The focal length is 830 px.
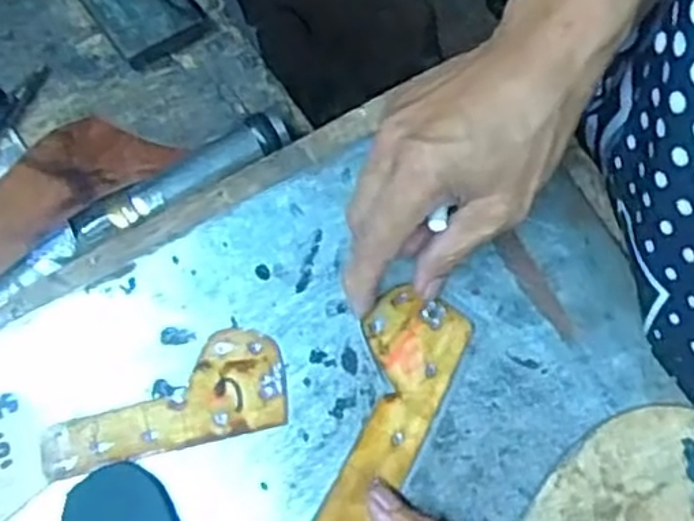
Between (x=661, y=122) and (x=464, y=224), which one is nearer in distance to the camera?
(x=661, y=122)

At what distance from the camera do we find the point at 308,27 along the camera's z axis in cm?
158.6

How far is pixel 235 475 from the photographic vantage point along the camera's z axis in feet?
1.273

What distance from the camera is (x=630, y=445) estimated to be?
1.288ft

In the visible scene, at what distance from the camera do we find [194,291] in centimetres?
41.2

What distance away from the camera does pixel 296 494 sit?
38.6 cm

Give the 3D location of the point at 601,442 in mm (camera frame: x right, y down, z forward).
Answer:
(120, 86, 393)

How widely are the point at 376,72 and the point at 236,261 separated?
1.286 m

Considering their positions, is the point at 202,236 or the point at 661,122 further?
the point at 202,236

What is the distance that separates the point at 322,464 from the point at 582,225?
0.178 m

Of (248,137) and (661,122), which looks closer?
(661,122)

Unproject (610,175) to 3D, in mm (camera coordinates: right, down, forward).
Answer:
(124, -40, 395)

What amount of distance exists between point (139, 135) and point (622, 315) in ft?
0.915

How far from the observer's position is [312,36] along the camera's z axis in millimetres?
1590

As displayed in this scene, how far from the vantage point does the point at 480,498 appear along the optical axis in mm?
388

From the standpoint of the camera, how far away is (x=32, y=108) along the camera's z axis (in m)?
0.474

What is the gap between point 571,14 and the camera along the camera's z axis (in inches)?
13.89

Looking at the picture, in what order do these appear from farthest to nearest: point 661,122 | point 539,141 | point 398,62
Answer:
point 398,62, point 539,141, point 661,122

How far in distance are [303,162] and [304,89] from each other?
3.921ft

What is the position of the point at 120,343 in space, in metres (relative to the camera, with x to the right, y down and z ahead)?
(-0.112, 0.041, 0.405)

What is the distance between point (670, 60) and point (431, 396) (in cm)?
18.2

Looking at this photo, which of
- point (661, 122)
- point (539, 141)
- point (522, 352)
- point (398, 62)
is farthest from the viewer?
point (398, 62)

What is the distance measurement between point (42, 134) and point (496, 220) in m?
0.265
